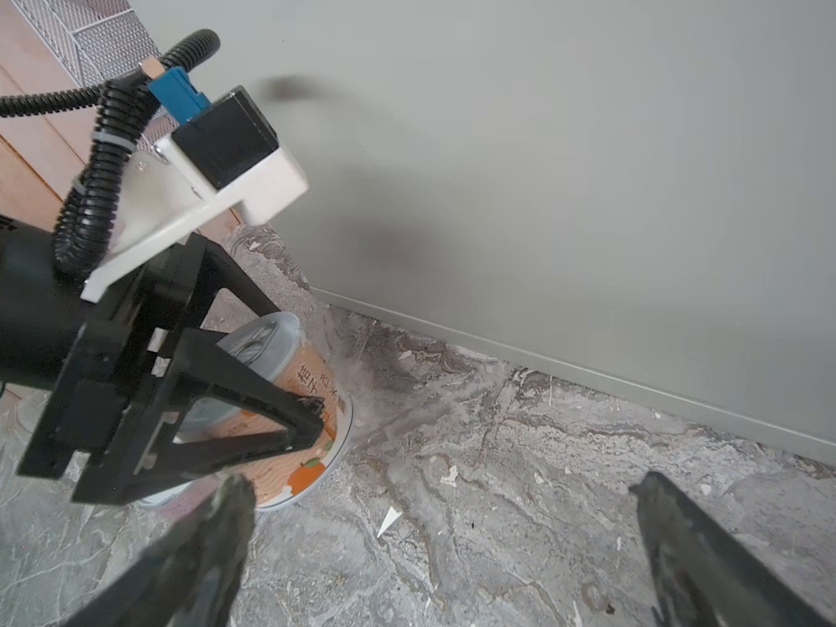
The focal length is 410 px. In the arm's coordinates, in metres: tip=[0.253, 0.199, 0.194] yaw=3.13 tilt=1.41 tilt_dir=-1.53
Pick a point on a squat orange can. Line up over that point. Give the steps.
Squat orange can: pixel (312, 388)
Where the gripper would land: below the image
Error right in the image: about -0.085 m
Error up in the image: about 0.087 m
Image right, in the arm's axes = (cos(yaw), sin(yaw)) = (cos(3.13), sin(3.13)) = (-1.000, 0.012)
Image up, in the arm's axes = (-sin(yaw), cos(yaw)) = (-0.012, -1.000)
Move = error right * image right + error up * image up = -0.085 * (-1.000, 0.012) + 0.087 * (-0.012, -1.000) = (0.084, -0.088) m
Target = tip + move = (0.253, 0.199) + (0.084, -0.088) = (0.337, 0.111) m
Length of the move = sqrt(0.084^2 + (-0.088)^2) = 0.122 m
Lined up already (within 0.02 m)? 0.122 >= 0.02, so no
